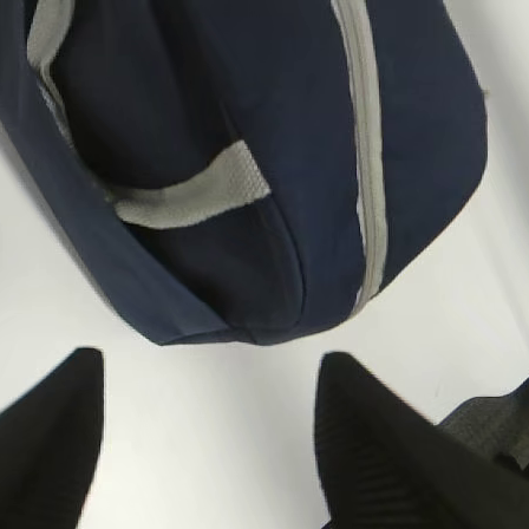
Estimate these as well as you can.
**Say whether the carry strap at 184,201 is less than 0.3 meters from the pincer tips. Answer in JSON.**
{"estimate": true}

